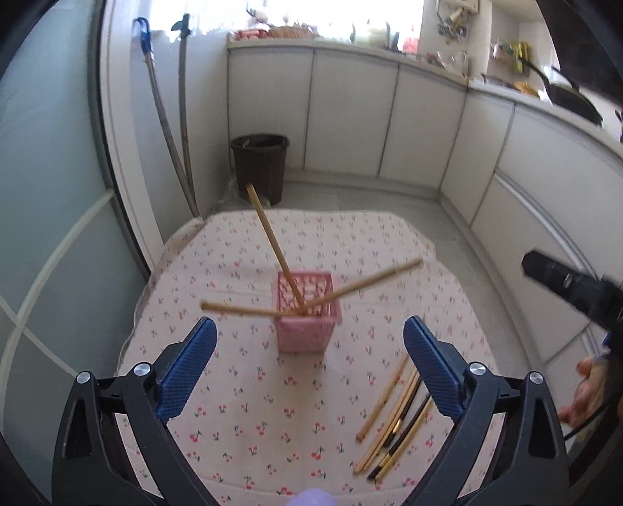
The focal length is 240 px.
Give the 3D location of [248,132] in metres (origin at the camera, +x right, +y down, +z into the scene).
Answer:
(-0.321, -0.614, 1.076)

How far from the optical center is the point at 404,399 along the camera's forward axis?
0.27 metres

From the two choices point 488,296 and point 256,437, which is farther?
point 488,296

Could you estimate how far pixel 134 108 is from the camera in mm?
360

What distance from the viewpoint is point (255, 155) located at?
0.89 metres

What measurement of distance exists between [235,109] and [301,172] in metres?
0.49

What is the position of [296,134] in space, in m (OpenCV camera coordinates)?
(-0.076, -0.595, 1.088)

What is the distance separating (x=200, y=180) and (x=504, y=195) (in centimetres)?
122.8

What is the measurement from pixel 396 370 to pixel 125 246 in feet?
1.61

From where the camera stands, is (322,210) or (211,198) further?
(322,210)

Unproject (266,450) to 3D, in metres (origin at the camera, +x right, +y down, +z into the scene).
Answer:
(-0.054, 0.234, 0.212)

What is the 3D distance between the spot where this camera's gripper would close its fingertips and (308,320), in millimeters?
127

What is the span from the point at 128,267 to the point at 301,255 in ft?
1.11

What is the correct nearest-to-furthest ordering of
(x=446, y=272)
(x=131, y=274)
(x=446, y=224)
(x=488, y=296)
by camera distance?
(x=131, y=274) → (x=446, y=272) → (x=488, y=296) → (x=446, y=224)

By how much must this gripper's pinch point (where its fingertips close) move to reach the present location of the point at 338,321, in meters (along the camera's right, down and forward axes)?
(0.030, 0.039, 0.125)

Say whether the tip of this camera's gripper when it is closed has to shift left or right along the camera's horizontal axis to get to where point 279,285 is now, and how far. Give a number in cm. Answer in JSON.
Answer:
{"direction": "left", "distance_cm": 4.0}

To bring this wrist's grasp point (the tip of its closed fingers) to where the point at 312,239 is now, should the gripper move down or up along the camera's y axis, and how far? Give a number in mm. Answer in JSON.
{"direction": "up", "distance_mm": 65}

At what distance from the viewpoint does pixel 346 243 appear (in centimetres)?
50.3

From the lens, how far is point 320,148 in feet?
3.75

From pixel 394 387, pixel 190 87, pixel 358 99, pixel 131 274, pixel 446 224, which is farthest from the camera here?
pixel 446 224

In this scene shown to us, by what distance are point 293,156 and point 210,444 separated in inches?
47.96

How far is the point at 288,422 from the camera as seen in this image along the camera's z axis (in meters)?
0.24

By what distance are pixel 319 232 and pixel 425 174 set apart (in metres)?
1.02

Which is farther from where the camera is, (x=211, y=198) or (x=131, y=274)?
(x=211, y=198)

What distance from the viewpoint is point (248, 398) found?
26.2 cm

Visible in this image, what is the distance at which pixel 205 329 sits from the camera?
0.10m

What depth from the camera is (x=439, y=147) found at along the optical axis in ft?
3.56
